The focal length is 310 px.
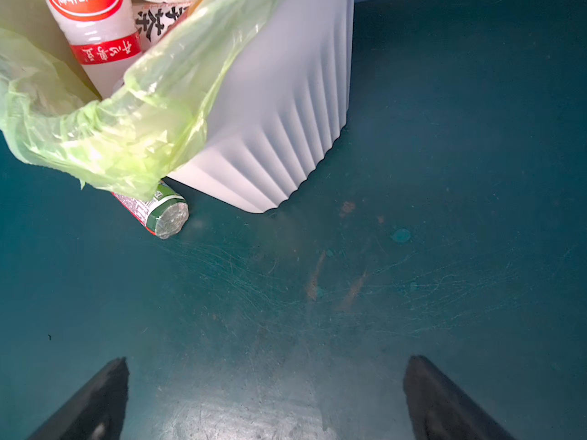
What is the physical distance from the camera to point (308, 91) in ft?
0.786

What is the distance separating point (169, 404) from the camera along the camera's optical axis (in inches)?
15.64

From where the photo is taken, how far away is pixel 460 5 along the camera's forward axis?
0.409 meters

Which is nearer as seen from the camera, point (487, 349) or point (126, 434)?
point (487, 349)

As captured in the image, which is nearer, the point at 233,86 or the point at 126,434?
the point at 233,86

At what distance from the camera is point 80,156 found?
0.400 feet

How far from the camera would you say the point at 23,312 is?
474 millimetres

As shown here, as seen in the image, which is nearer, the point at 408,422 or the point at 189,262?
the point at 408,422

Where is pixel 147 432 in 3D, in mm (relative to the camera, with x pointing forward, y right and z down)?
(397, -192, 256)

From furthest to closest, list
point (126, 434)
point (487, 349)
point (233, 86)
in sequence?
point (126, 434), point (487, 349), point (233, 86)

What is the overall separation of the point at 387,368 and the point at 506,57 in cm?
36.7

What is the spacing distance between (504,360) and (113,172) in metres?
0.382

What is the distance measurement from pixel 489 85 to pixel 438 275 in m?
0.221

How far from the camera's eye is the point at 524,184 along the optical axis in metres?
0.358

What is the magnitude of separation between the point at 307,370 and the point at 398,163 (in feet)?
0.840

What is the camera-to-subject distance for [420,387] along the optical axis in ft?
0.321

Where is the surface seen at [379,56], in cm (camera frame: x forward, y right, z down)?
(42.1, 11.5, -21.1)

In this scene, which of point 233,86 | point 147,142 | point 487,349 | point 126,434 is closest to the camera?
point 147,142

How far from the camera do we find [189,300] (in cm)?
41.6

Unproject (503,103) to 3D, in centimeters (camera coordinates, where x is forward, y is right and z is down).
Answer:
(37.6, 24.1, -12.8)

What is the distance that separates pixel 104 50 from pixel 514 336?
44.5 cm

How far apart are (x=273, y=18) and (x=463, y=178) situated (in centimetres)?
30.6

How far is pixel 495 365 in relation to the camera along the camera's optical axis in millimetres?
337
